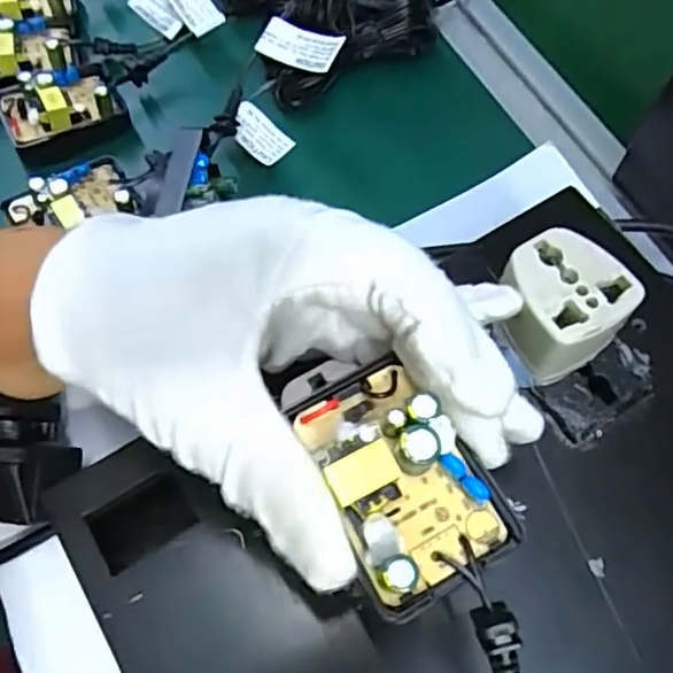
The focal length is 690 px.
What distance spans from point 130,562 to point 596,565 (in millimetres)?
144

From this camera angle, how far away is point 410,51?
0.364 m

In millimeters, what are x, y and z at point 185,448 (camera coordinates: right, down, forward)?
(-37, 27, 169)

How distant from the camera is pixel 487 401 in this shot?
0.157 meters

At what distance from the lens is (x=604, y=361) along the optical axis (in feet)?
0.780

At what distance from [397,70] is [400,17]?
2.8 centimetres

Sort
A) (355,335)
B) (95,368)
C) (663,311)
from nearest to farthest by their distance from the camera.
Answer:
(95,368) < (355,335) < (663,311)

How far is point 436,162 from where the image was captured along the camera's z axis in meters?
0.408

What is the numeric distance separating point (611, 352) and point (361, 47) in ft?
0.689

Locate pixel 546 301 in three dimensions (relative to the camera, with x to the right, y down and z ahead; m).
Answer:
(0.065, -0.011, 0.214)

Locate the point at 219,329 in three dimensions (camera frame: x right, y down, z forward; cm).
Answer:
(-2.8, -0.2, 16.8)

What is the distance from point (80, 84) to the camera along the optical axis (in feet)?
1.169

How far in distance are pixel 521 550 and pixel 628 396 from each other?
0.065 metres

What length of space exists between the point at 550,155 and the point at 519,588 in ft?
0.714

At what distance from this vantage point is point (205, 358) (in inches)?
6.63

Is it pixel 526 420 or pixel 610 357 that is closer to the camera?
pixel 526 420

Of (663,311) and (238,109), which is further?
(238,109)

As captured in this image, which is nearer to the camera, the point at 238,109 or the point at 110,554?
the point at 110,554

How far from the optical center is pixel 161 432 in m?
0.169

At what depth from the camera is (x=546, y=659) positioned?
0.202 metres

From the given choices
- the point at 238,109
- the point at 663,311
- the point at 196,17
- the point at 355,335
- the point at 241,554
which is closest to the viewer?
the point at 355,335

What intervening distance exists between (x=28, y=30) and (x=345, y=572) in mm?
346

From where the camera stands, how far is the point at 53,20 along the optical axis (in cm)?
37.0
